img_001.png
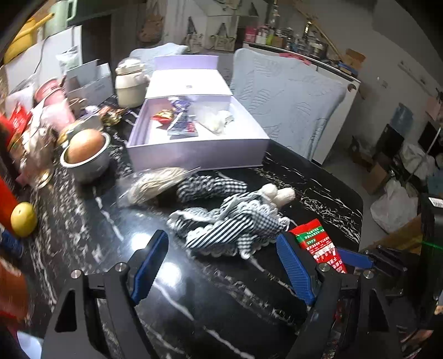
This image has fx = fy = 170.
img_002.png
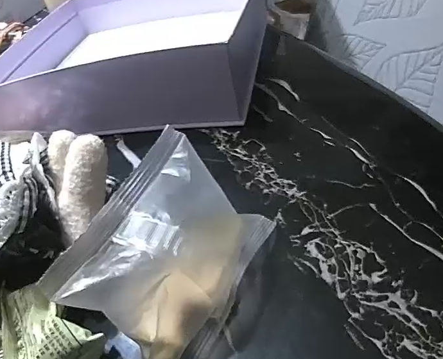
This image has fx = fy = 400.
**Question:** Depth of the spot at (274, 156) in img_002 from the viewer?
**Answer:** Approx. 22.5 cm.

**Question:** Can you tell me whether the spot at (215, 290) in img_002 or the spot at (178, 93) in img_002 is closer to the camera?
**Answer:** The spot at (215, 290) in img_002.

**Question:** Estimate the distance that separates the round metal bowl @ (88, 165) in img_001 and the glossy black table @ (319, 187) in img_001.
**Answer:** Approx. 39.5 cm.

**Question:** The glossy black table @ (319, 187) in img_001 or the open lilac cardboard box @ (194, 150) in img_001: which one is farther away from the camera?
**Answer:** The glossy black table.

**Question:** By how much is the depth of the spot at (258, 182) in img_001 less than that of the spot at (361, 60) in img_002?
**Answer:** 25.2 cm.

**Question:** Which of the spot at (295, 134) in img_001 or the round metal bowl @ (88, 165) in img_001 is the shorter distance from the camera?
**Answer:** The round metal bowl @ (88, 165) in img_001.

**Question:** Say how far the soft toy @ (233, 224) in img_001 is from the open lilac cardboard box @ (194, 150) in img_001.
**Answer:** Approx. 13.3 cm.

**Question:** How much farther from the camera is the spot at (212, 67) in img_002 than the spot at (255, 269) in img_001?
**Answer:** 4.9 cm.

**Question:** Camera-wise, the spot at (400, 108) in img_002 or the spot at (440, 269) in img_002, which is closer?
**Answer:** The spot at (440, 269) in img_002.

